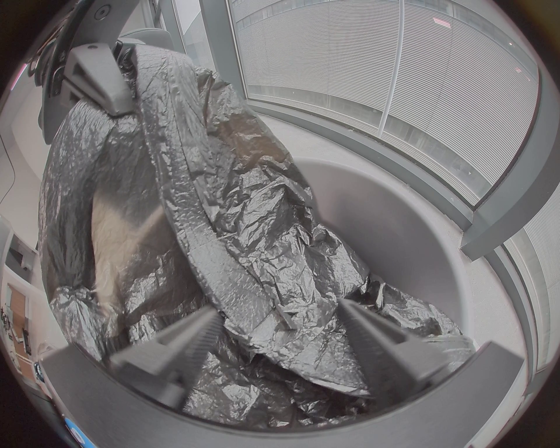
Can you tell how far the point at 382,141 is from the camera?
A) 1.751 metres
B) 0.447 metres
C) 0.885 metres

B

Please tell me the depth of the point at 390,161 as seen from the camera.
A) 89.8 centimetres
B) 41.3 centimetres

B

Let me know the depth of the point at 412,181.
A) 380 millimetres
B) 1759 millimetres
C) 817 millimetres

A

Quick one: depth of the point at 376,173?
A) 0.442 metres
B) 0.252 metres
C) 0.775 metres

A

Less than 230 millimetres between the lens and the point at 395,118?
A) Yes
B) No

B

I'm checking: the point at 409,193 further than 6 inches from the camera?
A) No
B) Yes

B

